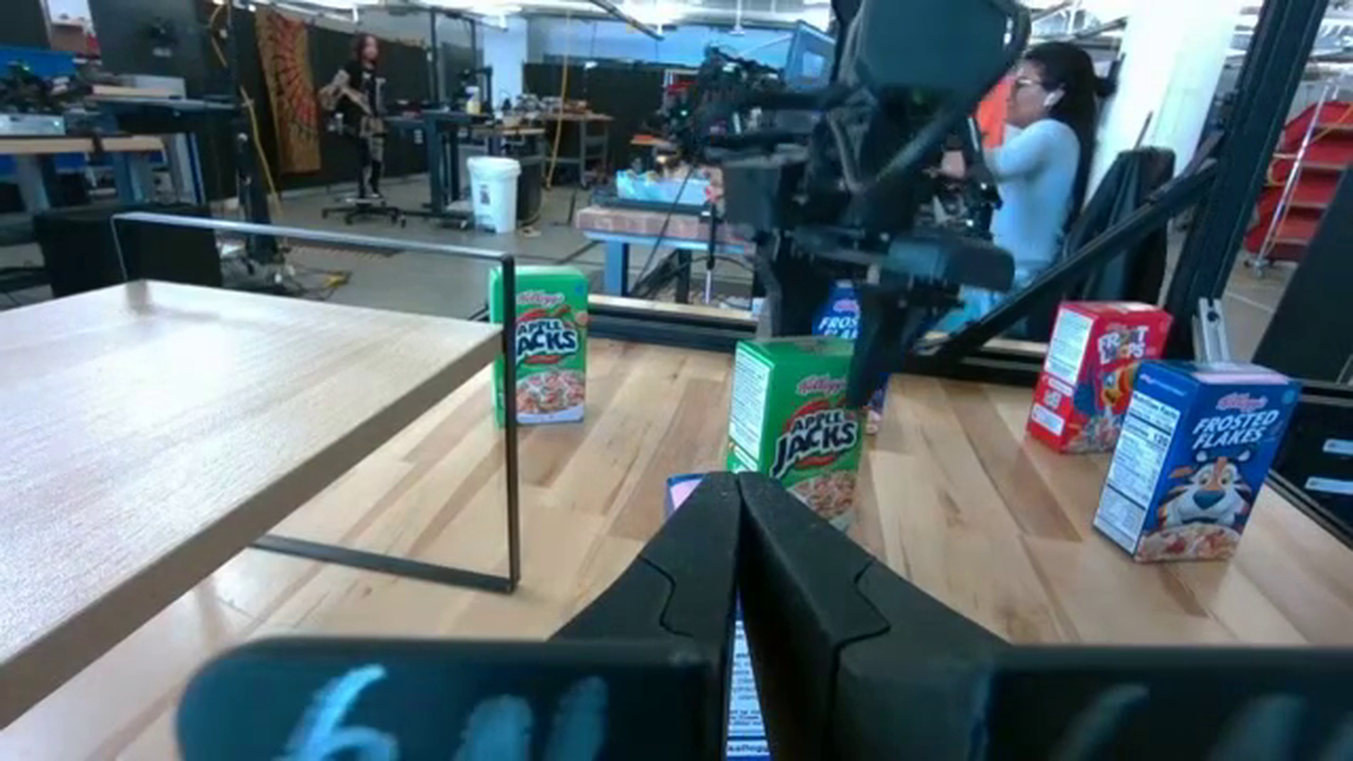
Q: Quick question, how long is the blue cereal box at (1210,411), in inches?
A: 5
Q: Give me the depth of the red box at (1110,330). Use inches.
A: 21
